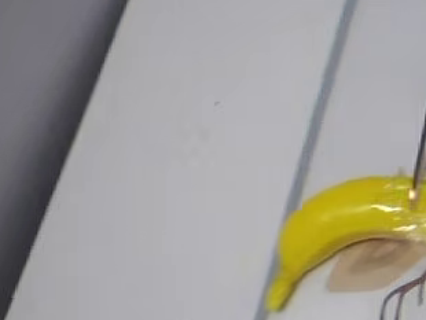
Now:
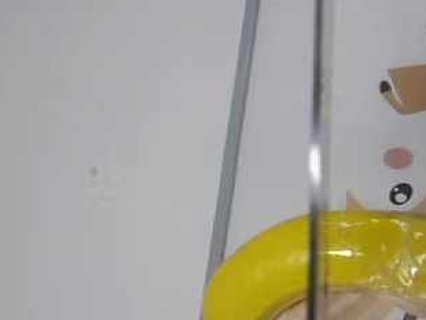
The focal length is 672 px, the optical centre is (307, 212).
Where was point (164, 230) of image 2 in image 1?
[255, 180]
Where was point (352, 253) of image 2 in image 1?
[395, 208]
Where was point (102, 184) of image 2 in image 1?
[212, 141]
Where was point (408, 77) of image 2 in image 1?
out of view
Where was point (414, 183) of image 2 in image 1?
out of view
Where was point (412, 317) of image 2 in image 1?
out of view
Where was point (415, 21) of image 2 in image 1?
out of view
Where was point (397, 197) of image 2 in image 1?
out of view
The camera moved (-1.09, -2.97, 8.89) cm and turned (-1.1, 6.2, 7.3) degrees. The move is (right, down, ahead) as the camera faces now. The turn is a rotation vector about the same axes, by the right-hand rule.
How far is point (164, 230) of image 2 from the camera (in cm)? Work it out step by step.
Match in image 1: (255, 180)
Lens distortion: small
Without the rotation = (255, 180) rotated by (1.1, -6.2, -7.3) degrees = (176, 178)
Parallax in y = 178 - 230 = -52 px
Pixels from centre = 178 - 212 = -34 px
Depth = (focal length * move down - pixels from centre * move ahead) / parallax = (672 * (-2.97) - (-34) * 8.89) / (-52) = (-1995.84 - (-302.26)) / (-52) = -1693.58 / (-52) = 32.6 cm
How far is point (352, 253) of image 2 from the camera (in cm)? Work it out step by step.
Match in image 1: (395, 208)
Lens distortion: small
Without the rotation = (395, 208) rotated by (1.1, -6.2, -7.3) degrees = (320, 189)
Parallax in y = 189 - 253 = -64 px
Pixels from centre = 189 - 212 = -23 px
Depth = (focal length * move down - pixels from centre * move ahead) / parallax = (672 * (-2.97) - (-23) * 8.89) / (-64) = (-1995.84 - (-204.47)) / (-64) = -1791.37 / (-64) = 28.0 cm
